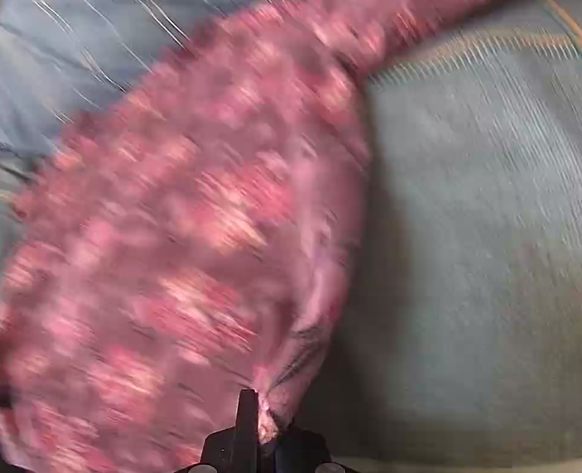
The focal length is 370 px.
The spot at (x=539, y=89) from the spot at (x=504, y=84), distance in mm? About 20 millimeters.
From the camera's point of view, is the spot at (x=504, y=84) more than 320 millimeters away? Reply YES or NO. NO.
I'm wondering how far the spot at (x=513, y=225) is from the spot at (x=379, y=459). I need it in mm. About 113 millimeters.
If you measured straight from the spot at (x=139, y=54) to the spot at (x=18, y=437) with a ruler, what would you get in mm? About 523 millimeters.
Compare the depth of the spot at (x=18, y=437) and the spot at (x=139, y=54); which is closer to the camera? The spot at (x=18, y=437).
